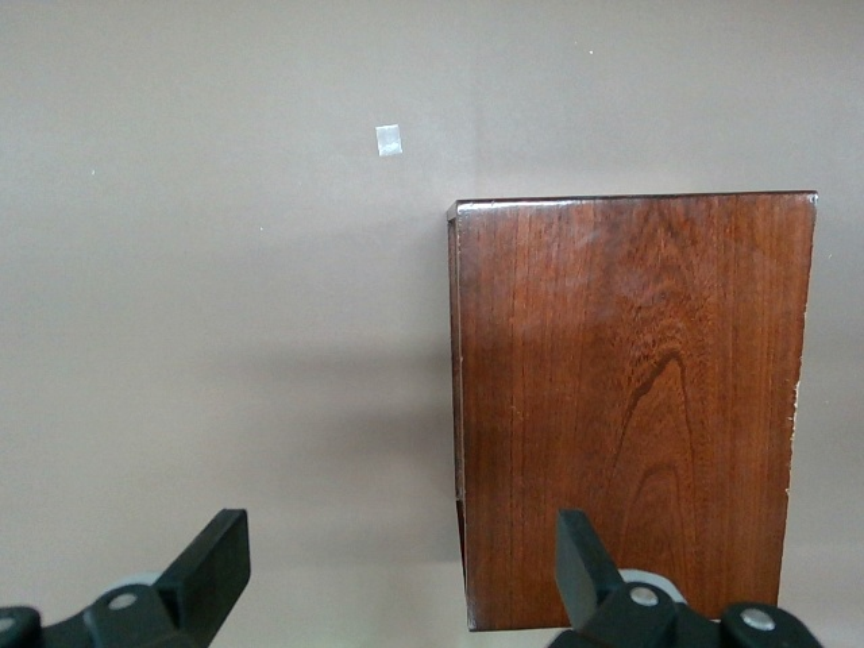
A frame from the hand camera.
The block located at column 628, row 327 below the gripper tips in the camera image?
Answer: No.
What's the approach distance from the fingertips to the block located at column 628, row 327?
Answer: 218 millimetres.
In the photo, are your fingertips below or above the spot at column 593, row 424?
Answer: The fingertips appear below the spot at column 593, row 424 in the photo.
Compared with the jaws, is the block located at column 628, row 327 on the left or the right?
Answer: Looks like right.
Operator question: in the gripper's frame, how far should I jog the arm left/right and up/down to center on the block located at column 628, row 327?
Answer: You'd move 149 millimetres to the right and 45 millimetres up.
